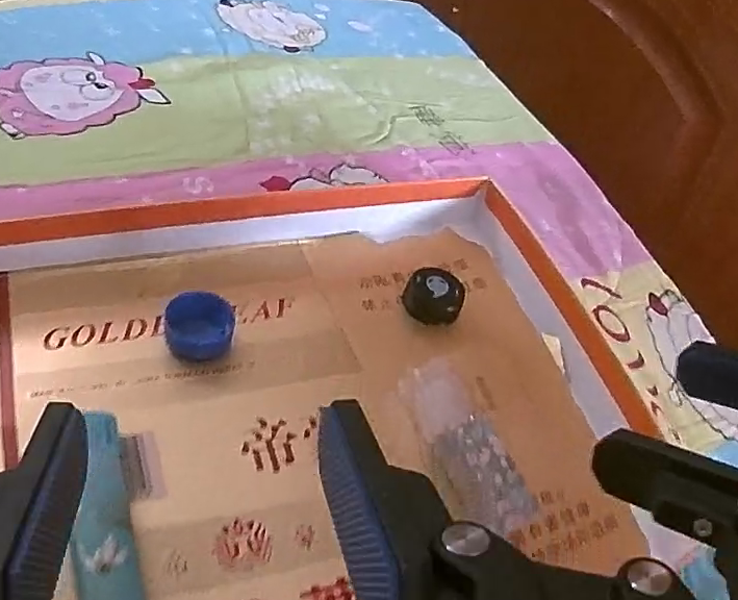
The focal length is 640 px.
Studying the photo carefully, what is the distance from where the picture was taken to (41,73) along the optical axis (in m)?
0.382

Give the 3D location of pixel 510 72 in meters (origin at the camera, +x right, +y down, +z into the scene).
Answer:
(0.217, -0.318, 0.871)

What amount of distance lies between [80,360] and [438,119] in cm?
31.6

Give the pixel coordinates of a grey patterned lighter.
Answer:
(480, 447)

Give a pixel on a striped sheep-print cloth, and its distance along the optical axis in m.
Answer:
[110,88], 0.388 m

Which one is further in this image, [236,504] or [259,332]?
[259,332]

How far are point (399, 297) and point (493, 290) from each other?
0.056m

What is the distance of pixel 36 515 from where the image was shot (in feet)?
0.260

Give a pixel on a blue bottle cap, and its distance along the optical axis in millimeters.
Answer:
[201, 327], 264 millimeters

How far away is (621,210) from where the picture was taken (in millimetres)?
739

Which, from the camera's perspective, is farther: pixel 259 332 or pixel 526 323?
pixel 526 323

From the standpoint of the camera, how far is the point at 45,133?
339 millimetres

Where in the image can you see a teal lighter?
(110, 551)

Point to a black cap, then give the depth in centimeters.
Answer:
(435, 296), 30.7 centimeters

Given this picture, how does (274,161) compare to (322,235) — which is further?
(274,161)

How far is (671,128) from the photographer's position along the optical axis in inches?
25.42

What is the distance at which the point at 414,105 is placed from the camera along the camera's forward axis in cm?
46.3

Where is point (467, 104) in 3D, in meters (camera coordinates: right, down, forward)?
(0.083, -0.150, 0.487)

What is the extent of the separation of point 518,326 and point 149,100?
26.9 centimetres

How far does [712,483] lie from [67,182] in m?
0.326

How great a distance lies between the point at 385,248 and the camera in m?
0.339

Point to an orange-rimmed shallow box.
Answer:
[387, 393]

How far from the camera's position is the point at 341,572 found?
221 millimetres
